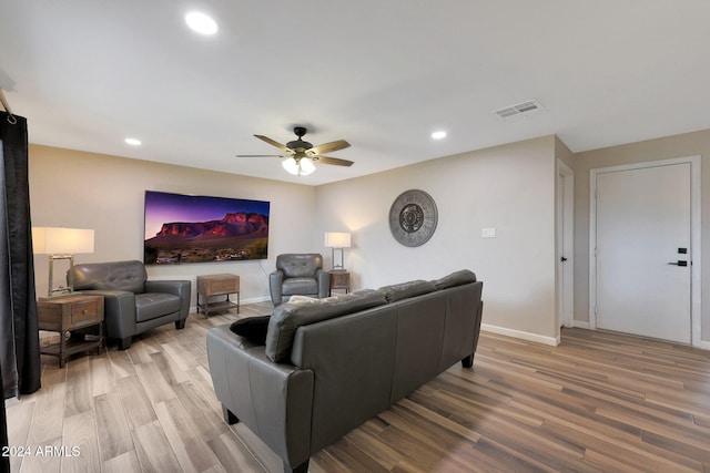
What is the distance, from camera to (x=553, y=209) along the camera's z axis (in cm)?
321

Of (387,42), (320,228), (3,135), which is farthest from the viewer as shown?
(320,228)

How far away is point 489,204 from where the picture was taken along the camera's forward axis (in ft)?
12.2

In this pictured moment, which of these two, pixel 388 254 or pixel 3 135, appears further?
pixel 388 254

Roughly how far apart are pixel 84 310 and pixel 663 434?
471 centimetres

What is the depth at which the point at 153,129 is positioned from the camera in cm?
310

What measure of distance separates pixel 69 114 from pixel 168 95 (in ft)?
4.01

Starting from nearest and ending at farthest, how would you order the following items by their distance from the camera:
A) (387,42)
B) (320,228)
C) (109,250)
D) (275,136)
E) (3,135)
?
(387,42) → (3,135) → (275,136) → (109,250) → (320,228)

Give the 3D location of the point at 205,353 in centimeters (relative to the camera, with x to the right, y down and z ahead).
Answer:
(-155, 122, 300)

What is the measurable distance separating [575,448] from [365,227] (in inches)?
158

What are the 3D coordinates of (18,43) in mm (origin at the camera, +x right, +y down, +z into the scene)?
(-2023, -1160, 1740)

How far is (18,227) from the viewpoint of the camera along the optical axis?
2.16 meters

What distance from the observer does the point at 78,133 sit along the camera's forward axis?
3.23 meters

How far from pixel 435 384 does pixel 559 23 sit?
8.49ft

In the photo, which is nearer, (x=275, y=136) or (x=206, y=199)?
(x=275, y=136)

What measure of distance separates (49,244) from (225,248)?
7.78ft

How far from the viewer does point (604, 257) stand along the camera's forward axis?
379 centimetres

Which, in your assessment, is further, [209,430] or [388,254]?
[388,254]

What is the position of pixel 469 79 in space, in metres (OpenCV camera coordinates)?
(0.84, -1.16, 2.13)

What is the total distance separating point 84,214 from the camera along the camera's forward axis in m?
3.90

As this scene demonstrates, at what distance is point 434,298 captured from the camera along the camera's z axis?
216cm

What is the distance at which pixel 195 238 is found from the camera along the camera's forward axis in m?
4.69

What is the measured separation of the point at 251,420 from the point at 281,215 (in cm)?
456
